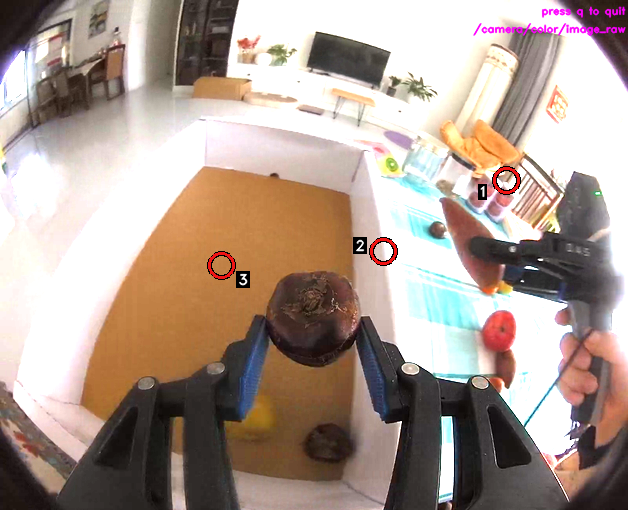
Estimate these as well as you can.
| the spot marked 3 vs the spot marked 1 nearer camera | spot marked 3 |
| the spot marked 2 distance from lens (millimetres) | 228 |
